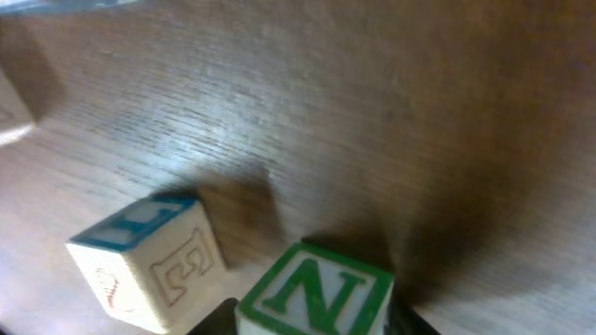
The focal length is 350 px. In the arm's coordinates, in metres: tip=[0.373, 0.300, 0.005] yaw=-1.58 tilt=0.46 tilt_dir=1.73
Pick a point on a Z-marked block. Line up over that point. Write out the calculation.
Z-marked block: at (311, 314)
Where the gripper would land: (313, 317)
Gap right in the image ≈ 0.004 m
Gap up in the image ≈ 0.010 m
Image right, in the arm's axes = (cos(yaw), sin(yaw)) = (cos(-1.58), sin(-1.58)) = (-0.009, -1.000)
Image up, in the arm's axes = (-sin(yaw), cos(yaw)) = (1.000, -0.009)
Move = gap right × image right + gap up × image up = 0.004 × (-0.009, -1.000) + 0.010 × (1.000, -0.009) = (0.010, -0.004) m
Goal = tip + move = (0.373, 0.300) + (0.010, -0.004) = (0.383, 0.296) m
Distance to move = √(0.010² + (-0.004)²) = 0.011 m
Lined up before moving (within 0.02 m)? 0.011 < 0.02, so yes
